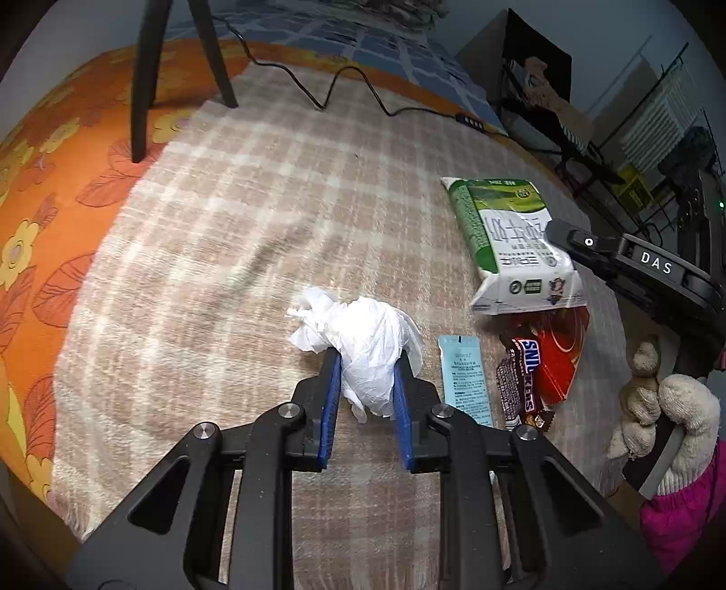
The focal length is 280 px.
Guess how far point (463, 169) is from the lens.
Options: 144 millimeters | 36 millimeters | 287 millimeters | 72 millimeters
287 millimeters
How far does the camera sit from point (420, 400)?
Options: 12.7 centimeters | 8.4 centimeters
8.4 centimeters
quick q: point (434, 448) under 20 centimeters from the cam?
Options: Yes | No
Yes
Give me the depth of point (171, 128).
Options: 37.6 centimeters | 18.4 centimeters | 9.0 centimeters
18.4 centimeters
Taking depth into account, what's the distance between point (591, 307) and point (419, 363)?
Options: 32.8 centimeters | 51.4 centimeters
32.8 centimeters
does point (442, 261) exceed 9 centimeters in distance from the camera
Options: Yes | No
Yes
